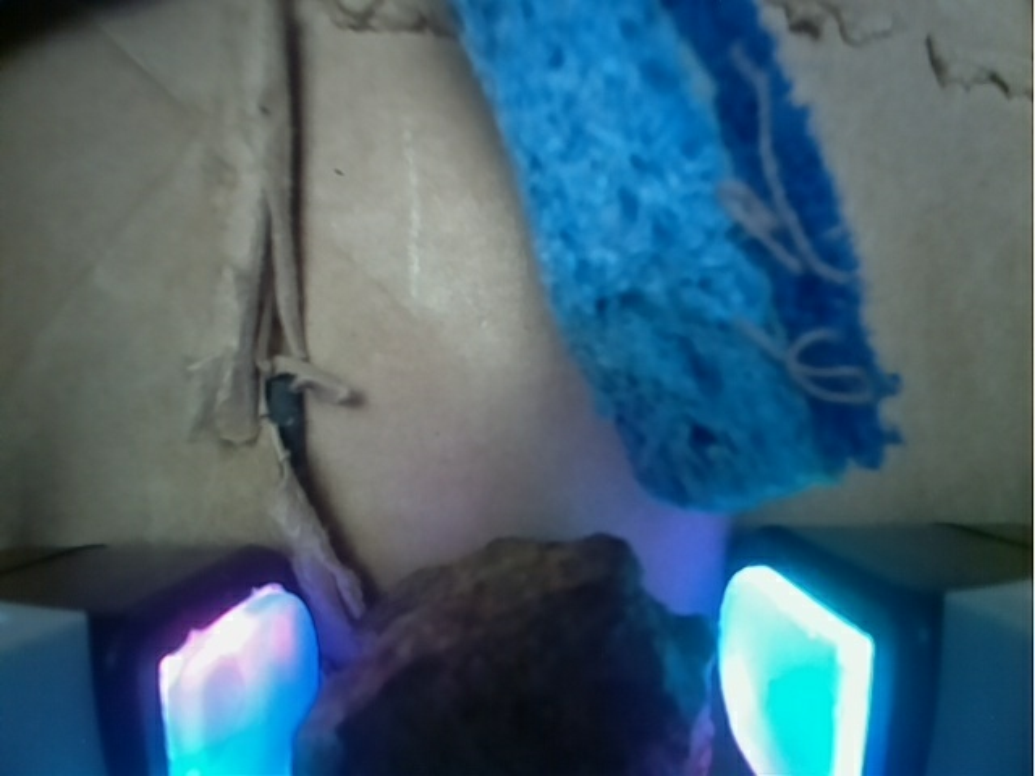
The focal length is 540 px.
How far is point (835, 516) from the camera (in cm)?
6.0
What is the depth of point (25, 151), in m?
0.07
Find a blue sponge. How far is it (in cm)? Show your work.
Location: (696, 251)
Edge pixels: (543, 274), (828, 178)
Apparent size = sqrt((828 - 543)^2 + (274 - 178)^2) = 301 px
Real size: about 2.2 cm
Depth = focal length * real size / apparent size = 540 * 2.2 / 301 = 3.9 cm
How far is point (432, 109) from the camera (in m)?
0.06
